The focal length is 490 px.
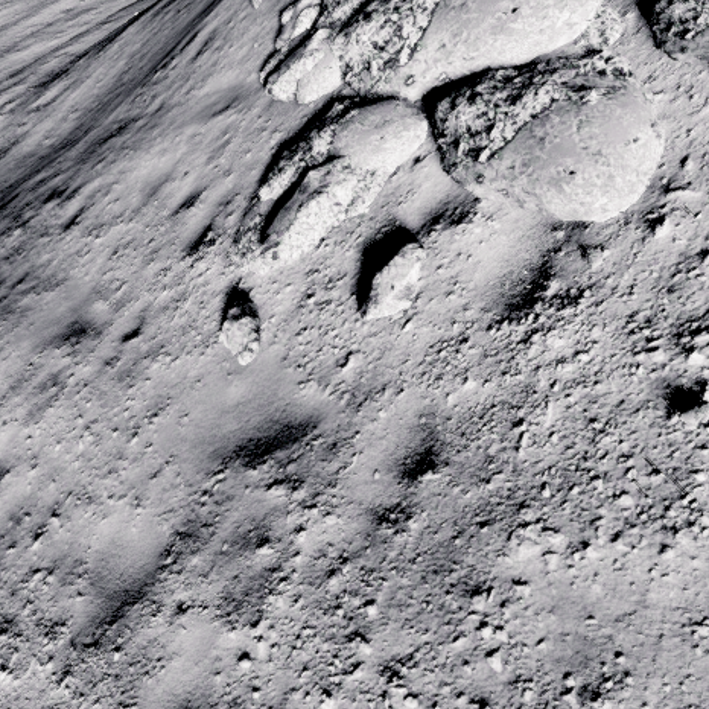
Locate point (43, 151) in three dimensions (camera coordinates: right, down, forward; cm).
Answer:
(-944, -618, 1427)

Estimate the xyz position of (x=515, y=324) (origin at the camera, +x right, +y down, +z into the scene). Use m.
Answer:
(1.12, -0.21, 3.42)

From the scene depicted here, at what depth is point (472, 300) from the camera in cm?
366

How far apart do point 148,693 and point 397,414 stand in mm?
2608

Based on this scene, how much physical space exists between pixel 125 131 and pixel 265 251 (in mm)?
7213

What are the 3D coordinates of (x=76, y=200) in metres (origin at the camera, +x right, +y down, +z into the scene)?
(-5.19, -2.90, 8.85)

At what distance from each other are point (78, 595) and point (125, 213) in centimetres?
558

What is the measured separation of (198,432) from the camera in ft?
14.7

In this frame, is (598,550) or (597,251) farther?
(597,251)

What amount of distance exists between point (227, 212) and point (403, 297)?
3.08 meters

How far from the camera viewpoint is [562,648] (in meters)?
2.52

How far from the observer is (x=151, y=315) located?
5867 millimetres

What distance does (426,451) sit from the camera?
3364 mm

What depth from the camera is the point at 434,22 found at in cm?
457

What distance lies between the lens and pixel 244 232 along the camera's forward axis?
5393mm

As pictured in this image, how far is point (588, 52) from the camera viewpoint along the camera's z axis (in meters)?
3.80

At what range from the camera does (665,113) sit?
3.39 m

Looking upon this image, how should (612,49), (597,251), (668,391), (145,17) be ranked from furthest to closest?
1. (145,17)
2. (612,49)
3. (597,251)
4. (668,391)

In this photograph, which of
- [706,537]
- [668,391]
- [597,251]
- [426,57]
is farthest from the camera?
[426,57]

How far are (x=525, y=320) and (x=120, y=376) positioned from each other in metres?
4.42

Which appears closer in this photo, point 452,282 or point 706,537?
point 706,537

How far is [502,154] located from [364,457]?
2.54 m
